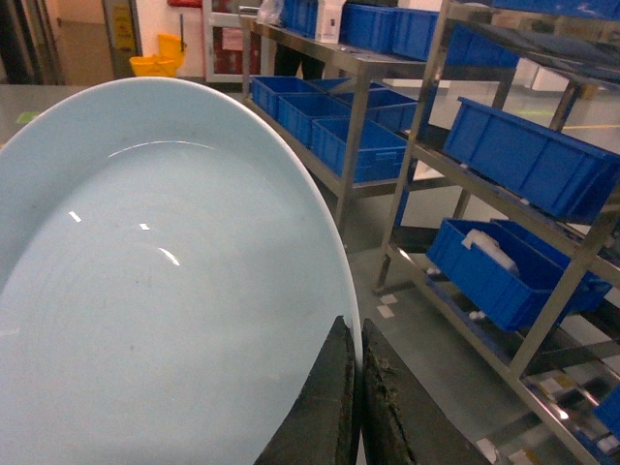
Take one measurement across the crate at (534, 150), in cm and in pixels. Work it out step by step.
Physical span ≈ 17.6 cm
Endpoints: (518, 194), (544, 127)
Span in the image = √((544 - 518)² + (194 - 127)²) = 72 px
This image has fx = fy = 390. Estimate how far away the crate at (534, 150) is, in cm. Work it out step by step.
Distance = focal length · physical span / span in the image = 390 · 17.6 / 72 = 95.3 cm
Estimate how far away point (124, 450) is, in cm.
12.3
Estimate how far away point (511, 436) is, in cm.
120.5
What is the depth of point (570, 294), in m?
0.883
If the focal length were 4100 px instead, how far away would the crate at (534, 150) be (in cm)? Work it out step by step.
Distance = focal length · physical span / span in the image = 4100 · 17.6 / 72 = 1002.2 cm
